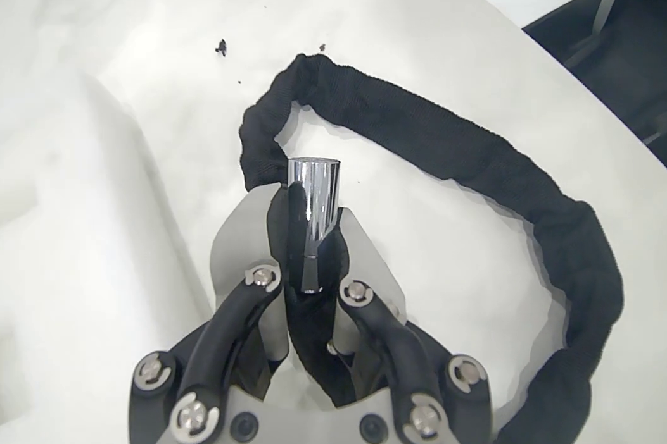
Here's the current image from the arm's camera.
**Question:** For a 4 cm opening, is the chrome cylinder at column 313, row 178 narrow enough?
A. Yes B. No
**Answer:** A

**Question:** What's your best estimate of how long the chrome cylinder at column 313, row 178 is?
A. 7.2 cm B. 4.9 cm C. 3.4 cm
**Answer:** B

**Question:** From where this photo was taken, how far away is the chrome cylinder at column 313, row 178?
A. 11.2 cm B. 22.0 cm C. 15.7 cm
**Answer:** A

